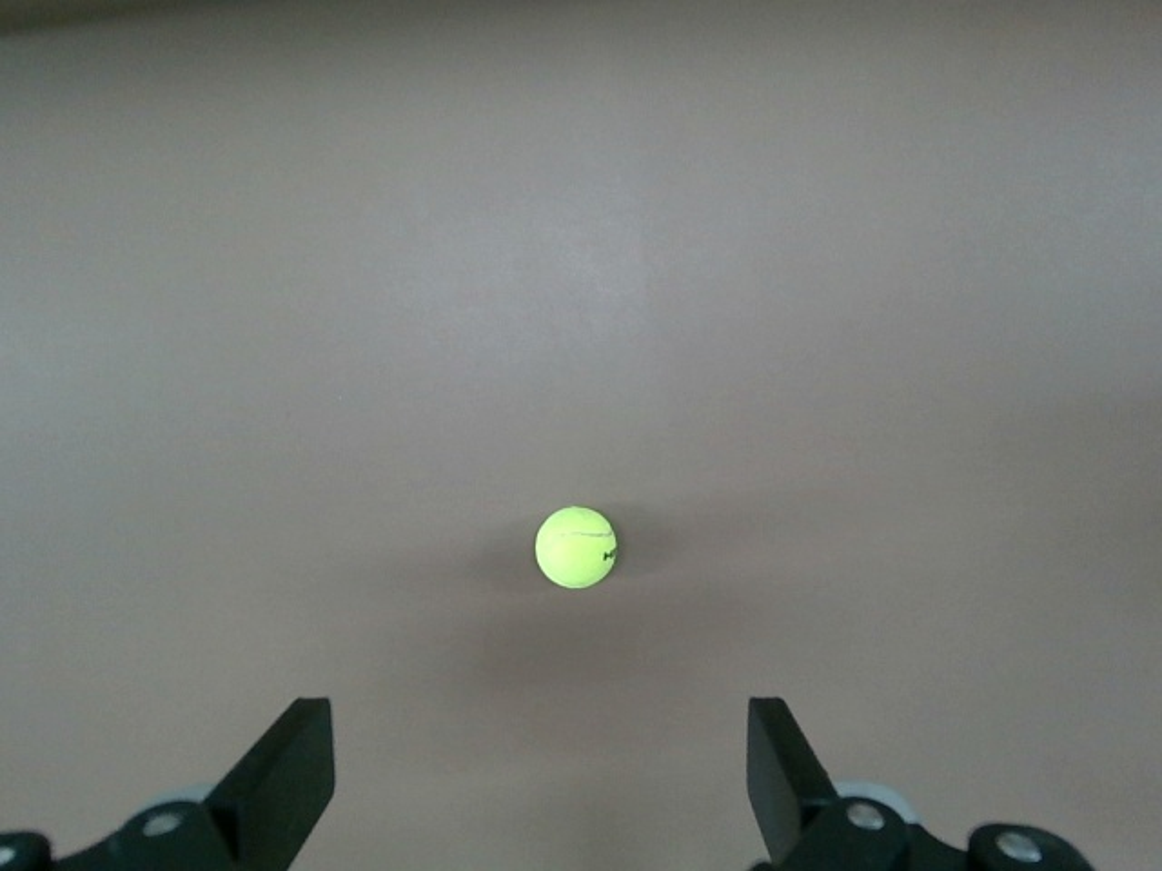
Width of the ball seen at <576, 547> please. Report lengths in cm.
6.5 centimetres or so.
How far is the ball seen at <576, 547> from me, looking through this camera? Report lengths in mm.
Maybe 553 millimetres.
